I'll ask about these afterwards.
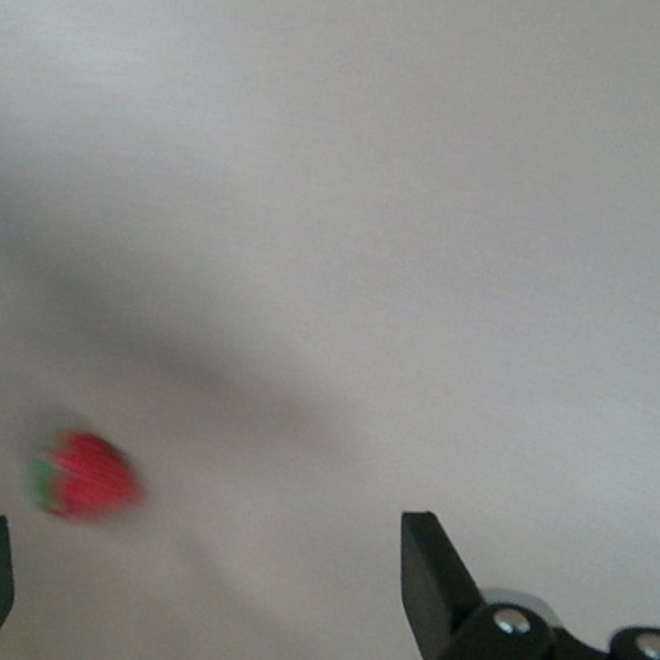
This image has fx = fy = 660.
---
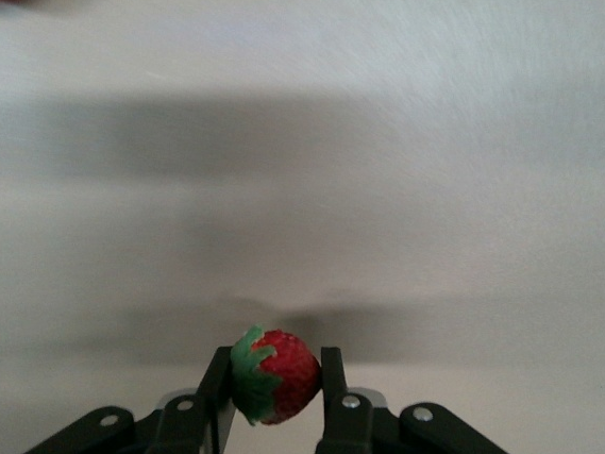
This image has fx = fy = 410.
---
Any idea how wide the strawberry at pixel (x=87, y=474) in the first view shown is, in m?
0.033
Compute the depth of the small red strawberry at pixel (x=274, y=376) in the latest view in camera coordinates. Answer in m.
0.131
